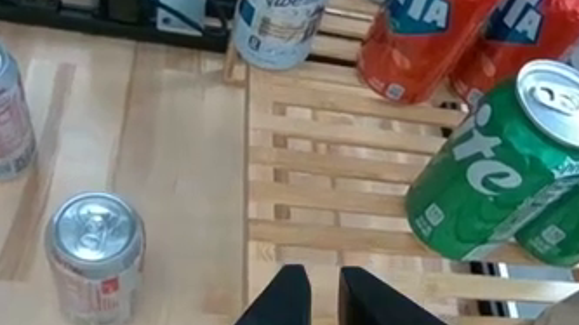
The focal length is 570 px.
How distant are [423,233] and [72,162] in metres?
0.33

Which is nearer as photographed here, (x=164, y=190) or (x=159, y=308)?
(x=159, y=308)

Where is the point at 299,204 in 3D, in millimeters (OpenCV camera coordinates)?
(6, 26, 352)

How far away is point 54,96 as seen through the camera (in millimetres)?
549

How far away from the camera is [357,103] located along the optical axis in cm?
40.9

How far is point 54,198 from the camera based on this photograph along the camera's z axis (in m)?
0.49

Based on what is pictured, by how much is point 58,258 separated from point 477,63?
12.25 inches

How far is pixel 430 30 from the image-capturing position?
0.36 meters

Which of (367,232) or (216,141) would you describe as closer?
(367,232)

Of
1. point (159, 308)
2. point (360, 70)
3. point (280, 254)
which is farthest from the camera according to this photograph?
point (159, 308)

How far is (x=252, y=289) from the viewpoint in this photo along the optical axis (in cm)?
31.4

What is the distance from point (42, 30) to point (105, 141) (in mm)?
152

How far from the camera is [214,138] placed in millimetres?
569

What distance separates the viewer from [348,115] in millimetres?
406

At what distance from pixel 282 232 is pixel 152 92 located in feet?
0.99

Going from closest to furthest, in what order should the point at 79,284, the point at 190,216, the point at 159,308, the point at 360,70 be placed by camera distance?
the point at 79,284 → the point at 360,70 → the point at 159,308 → the point at 190,216

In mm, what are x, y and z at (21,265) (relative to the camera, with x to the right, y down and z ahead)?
(-218, 84, 451)

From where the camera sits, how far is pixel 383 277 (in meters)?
0.34

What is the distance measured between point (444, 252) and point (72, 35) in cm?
45.2

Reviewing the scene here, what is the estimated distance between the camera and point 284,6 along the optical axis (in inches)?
14.09

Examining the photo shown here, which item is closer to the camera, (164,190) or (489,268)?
(489,268)

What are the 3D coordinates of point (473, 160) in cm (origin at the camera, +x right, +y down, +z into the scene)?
(9.4, -0.1, 29.2)

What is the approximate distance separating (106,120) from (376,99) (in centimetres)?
27.5
